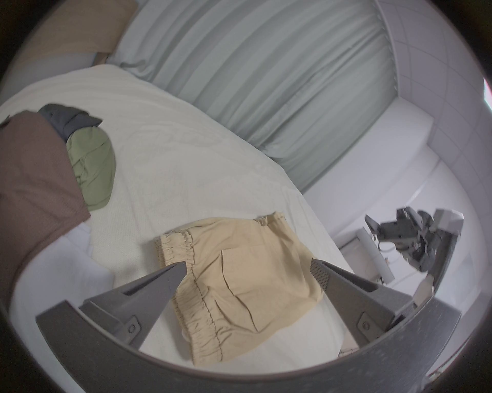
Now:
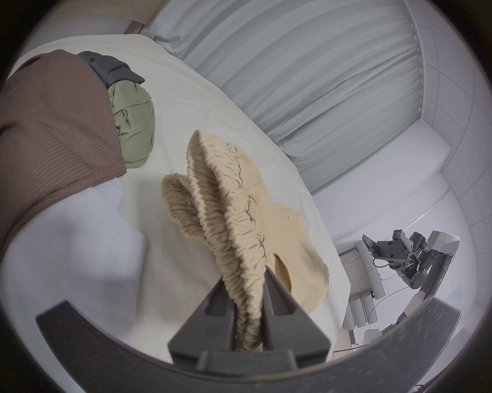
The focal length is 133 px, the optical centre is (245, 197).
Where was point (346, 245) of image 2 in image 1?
[347, 236]
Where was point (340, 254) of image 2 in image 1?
[341, 247]
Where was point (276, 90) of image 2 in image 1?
[248, 96]
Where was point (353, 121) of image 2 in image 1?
[330, 112]
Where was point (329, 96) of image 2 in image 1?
[302, 92]
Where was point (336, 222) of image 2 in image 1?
[332, 214]
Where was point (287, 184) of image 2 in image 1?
[269, 189]
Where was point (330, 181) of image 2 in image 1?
[319, 175]
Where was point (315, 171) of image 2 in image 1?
[302, 168]
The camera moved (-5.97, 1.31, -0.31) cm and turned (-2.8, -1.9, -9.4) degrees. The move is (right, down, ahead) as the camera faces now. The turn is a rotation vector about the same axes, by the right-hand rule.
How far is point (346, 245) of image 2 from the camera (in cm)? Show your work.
In image 1: (347, 236)
Lens distortion: too large to triangulate
Depth by eye ≈ 183.7 cm
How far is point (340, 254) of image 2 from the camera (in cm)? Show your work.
In image 1: (341, 247)
Lens distortion: too large to triangulate
Depth by eye ≈ 191.8 cm
